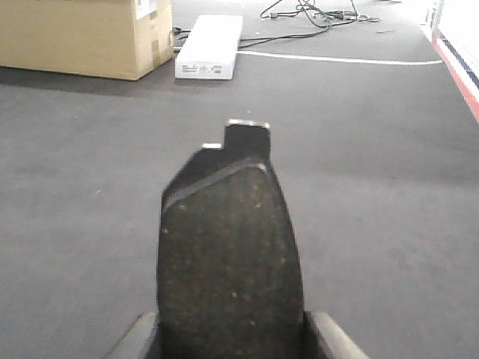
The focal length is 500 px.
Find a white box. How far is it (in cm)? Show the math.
Position in the image: (206, 55)
Opposite edges: (183, 45), (236, 48)
Span in the image = √((236 − 183)² + (48 − 45)²) = 53 px
True span ≈ 13.6 cm
Distance = focal length × true span ÷ span in the image = 500 × 13.6 ÷ 53 = 128.3 cm
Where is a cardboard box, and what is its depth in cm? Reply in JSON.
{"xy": [119, 39], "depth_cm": 112.7}
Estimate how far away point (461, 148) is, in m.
0.862
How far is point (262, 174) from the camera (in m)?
0.116
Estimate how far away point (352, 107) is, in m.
1.038
